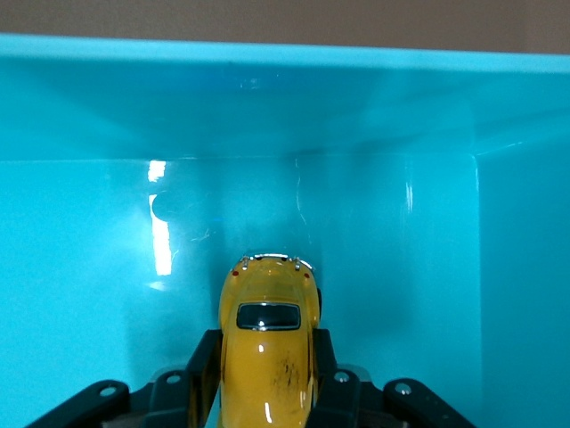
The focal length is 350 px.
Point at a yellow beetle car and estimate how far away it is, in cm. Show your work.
Position in the image: (270, 300)
Opposite edges: (222, 340), (311, 341)
Size in pixels = √((311 - 222)² + (341 - 340)²) = 89 px
Actual size ≈ 3.6 cm
Distance from the camera = focal length × actual size / size in pixels = 350 × 3.6 / 89 = 14.2 cm
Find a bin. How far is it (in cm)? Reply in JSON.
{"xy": [406, 169], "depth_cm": 18.2}
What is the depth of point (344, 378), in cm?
11.5
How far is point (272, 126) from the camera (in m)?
0.126
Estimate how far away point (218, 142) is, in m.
0.141
